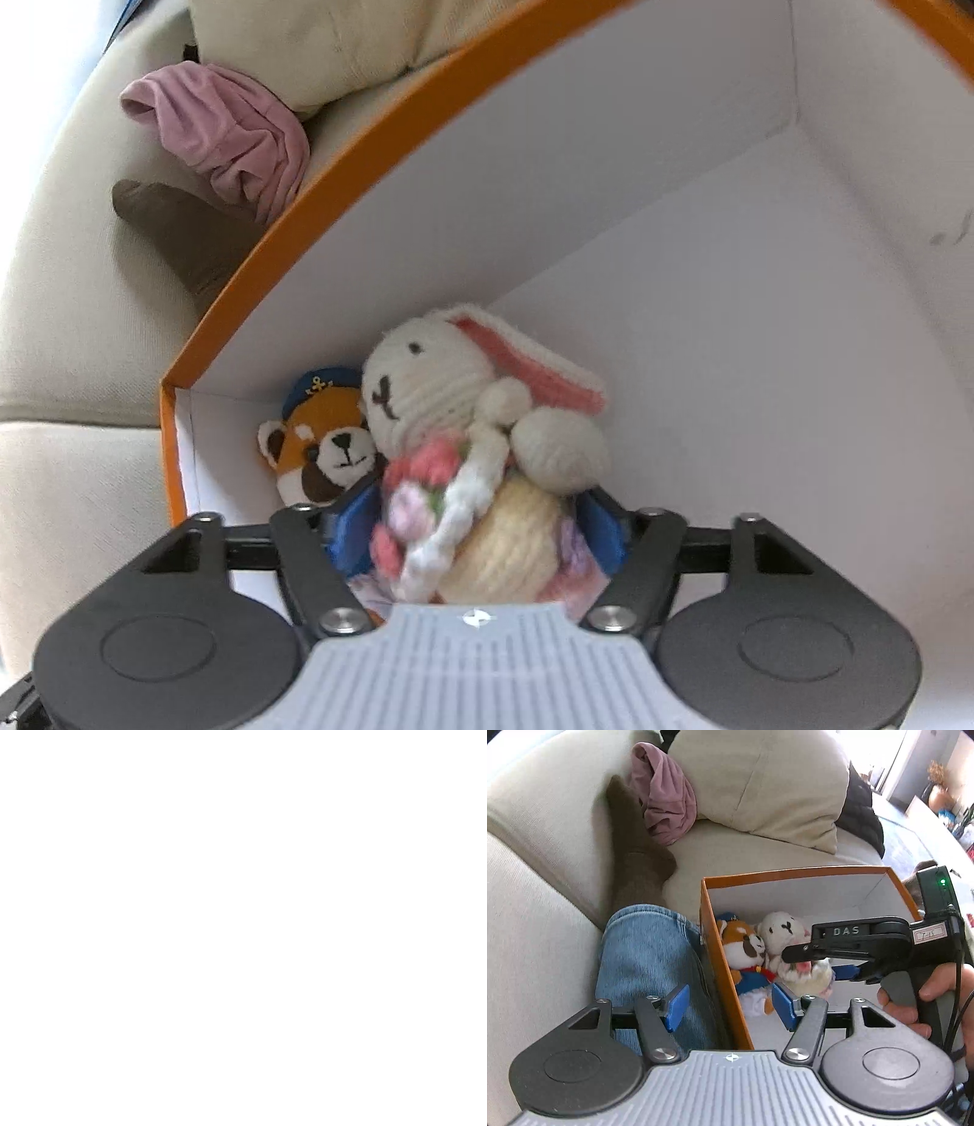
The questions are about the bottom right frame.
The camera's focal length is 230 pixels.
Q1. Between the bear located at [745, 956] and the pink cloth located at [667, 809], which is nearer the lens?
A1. the bear

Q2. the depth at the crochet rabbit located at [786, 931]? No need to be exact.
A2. 264 mm

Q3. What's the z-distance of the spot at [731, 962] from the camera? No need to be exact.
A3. 246 mm

